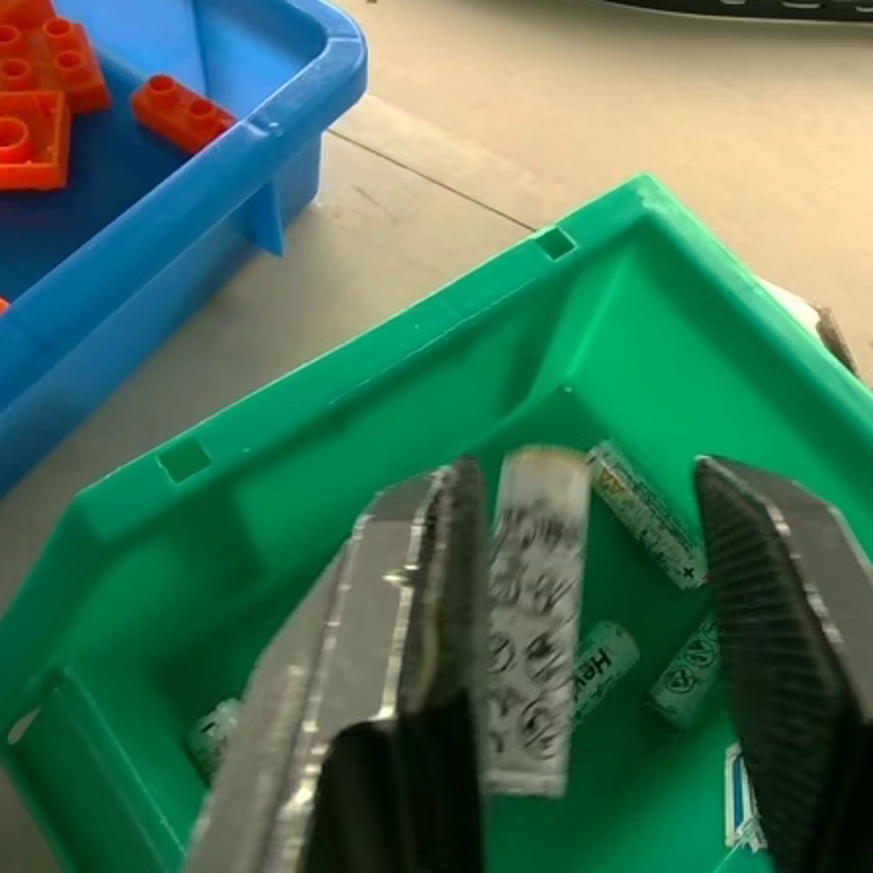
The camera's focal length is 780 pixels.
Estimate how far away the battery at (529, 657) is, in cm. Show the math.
Actual span ~ 7.4 cm
Edges: (519, 794), (547, 445)
Span in the image = sqrt((547 - 519)**2 + (794 - 445)**2) = 350 px
Depth = focal length * actual span / span in the image = 780 * 7.4 / 350 = 16.5 cm
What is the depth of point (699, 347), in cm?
18.4
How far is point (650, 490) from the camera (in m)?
0.208
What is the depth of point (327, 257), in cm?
23.7
